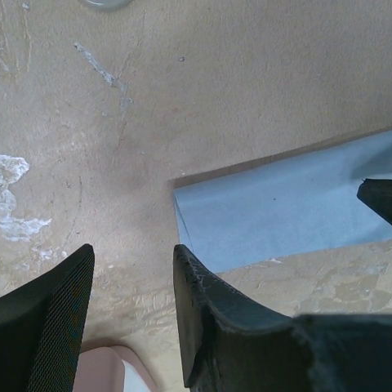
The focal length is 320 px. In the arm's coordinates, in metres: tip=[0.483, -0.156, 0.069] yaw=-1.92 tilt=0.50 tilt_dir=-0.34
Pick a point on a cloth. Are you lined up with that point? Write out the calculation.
Cloth: pixel (278, 212)
Going straight down, the gripper lands at: (137, 213)
Gap right in the picture: about 0.086 m
Gap up in the picture: about 0.000 m
Picture right, in the arm's axes = (cos(yaw), sin(yaw)) = (cos(-1.92), sin(-1.92)) = (-0.342, -0.940)
Picture up, in the arm's axes = (-sin(yaw), cos(yaw)) = (0.940, -0.342)
Move = gap right * picture right + gap up * picture up = 0.086 * (-0.342, -0.940) + 0.000 * (0.940, -0.342) = (-0.029, -0.081) m
New position = tip + move = (0.483, -0.156) + (-0.029, -0.081) = (0.454, -0.237) m
Distance to move = sqrt((-0.029)^2 + (-0.081)^2) = 0.086 m
Lined up (within 0.02 m)? 0.086 >= 0.02, so no
